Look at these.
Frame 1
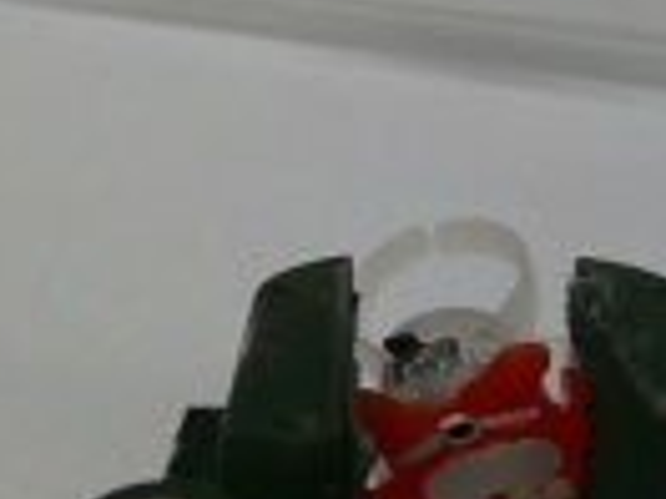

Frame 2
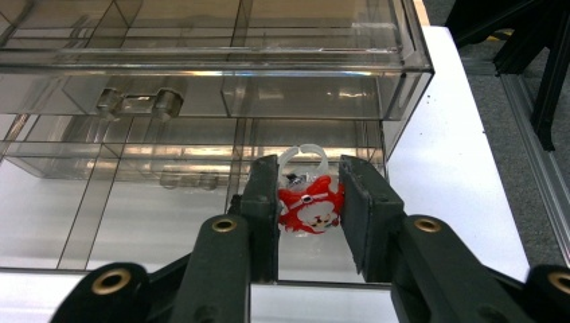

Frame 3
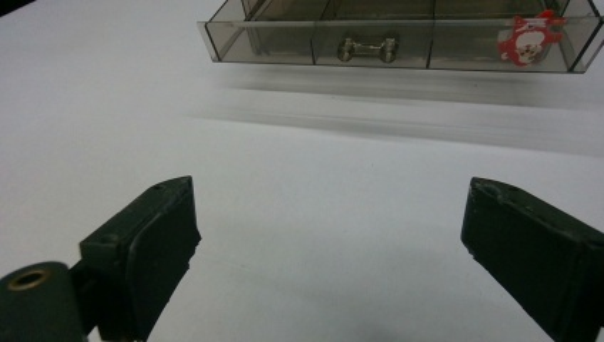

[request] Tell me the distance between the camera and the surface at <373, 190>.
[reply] 17.1 cm.
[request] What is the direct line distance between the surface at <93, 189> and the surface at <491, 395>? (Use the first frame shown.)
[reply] 12.4 cm.
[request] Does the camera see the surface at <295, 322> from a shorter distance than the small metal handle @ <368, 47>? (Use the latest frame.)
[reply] Yep.
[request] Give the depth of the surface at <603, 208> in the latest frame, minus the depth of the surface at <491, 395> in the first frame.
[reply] 5.8 cm.
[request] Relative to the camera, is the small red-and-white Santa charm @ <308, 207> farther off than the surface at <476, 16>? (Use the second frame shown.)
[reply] Nope.
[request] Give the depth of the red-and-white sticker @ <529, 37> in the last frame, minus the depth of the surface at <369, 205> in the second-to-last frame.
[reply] 8.4 cm.
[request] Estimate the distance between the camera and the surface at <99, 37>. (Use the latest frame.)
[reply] 38.3 cm.
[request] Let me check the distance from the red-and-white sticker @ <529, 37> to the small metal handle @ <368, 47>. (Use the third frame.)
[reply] 8.2 cm.
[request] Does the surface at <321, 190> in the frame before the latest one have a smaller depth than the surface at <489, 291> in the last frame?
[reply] Yep.
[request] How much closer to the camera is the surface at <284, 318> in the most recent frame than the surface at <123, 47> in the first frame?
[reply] 8.9 cm.
